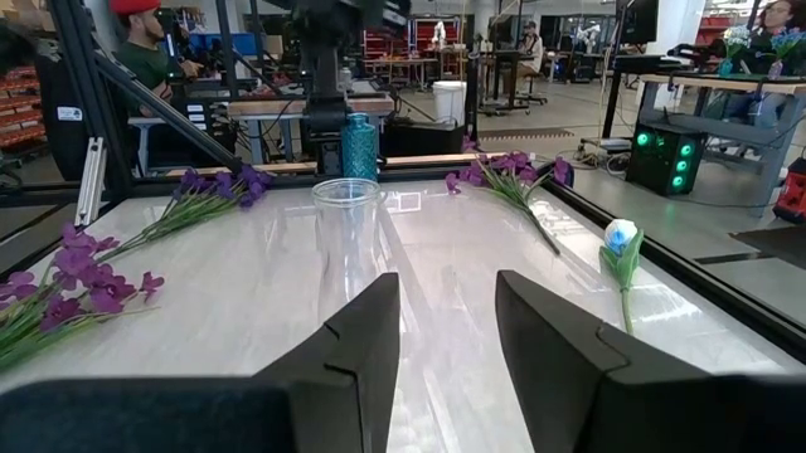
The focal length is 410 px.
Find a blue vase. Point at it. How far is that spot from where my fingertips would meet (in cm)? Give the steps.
Where the fingertips would meet: pixel (441, 294), depth: about 10.9 cm
Blue vase: pixel (359, 157), depth: about 67.3 cm
Ahead = object depth - fingertip depth = 67.3 - 10.9 = 56.4 cm
Right of the fingertips: about -8.0 cm
Down from the fingertips: about -12.9 cm
Distance = sqrt(ahead^2 + right^2 + down^2) = sqrt(56.4^2 + (-8.0)^2 + (-12.9)^2) = 58.4 cm
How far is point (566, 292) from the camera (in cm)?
41.3
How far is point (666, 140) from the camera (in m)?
3.255
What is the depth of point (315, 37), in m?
0.536
